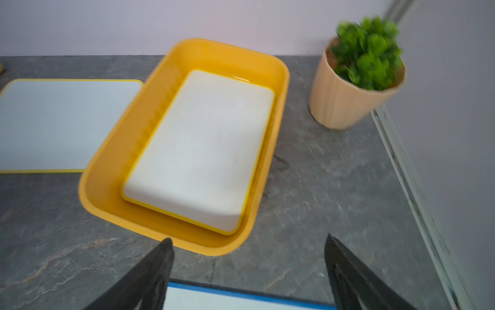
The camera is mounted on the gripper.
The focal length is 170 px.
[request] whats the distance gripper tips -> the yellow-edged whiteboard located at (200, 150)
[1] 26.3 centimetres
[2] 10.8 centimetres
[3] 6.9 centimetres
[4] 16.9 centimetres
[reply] 1
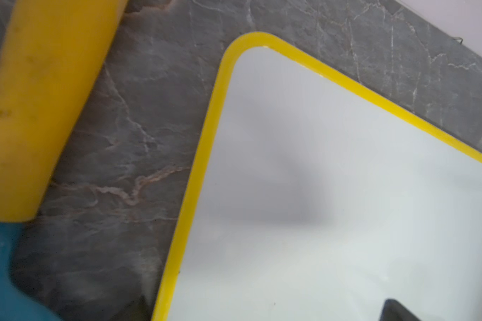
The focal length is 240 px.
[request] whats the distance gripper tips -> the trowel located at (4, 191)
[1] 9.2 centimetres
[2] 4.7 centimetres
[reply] 1
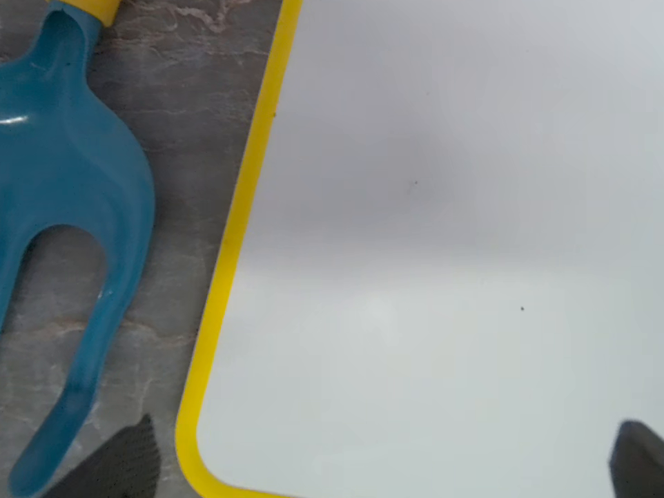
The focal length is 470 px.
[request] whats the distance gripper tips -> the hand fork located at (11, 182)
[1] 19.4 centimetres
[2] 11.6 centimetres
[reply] 2
